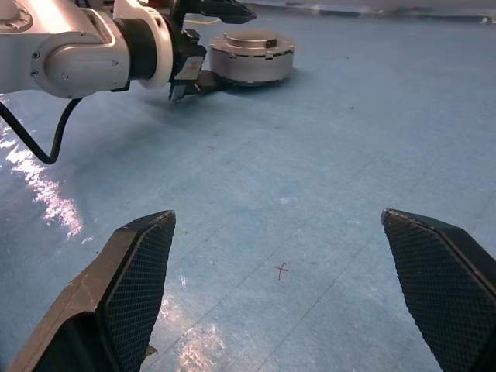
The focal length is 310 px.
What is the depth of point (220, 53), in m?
0.333
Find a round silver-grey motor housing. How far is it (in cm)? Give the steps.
Location: (246, 57)
Opposite edges: (210, 57), (293, 57)
Apparent span = 293 - 210 = 83 px
Actual span ≈ 9.3 cm
Distance = focal length × actual span / apparent span = 310 × 9.3 / 83 = 34.7 cm
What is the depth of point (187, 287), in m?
0.160
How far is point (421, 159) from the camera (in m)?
0.213
